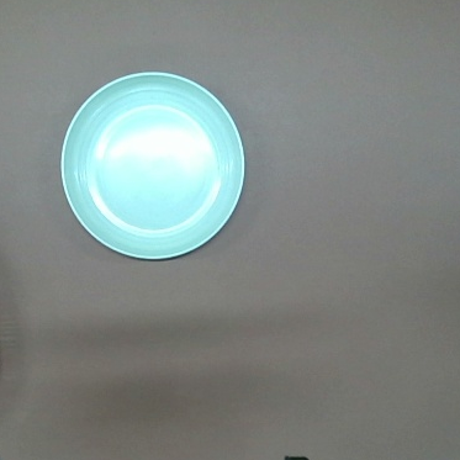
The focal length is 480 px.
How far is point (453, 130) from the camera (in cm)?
53.3
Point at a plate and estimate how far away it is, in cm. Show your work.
Position in the image: (152, 159)
Edges: (152, 73), (152, 258)
Span in the image = 258 - 73 = 185 px
True span ~ 19.8 cm
Depth = focal length * true span / span in the image = 480 * 19.8 / 185 = 51.4 cm
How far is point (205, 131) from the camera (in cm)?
52.5
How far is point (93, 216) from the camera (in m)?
0.531
